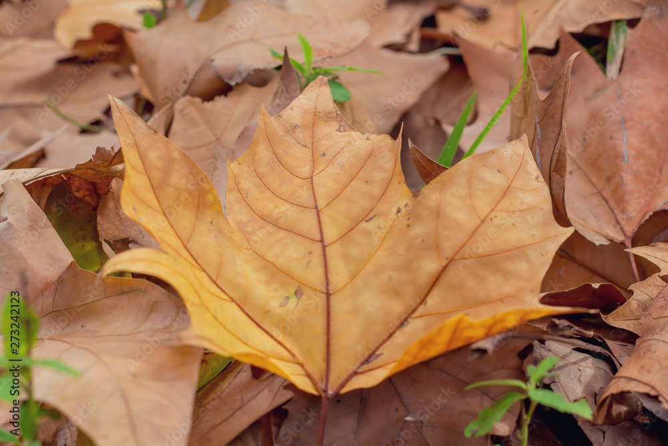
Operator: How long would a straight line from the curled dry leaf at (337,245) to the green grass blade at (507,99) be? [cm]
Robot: Just about 10.9 cm.
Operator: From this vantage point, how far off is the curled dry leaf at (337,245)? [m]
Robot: Close to 0.218 m.
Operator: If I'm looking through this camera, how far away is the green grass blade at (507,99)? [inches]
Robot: Roughly 10.7 in.
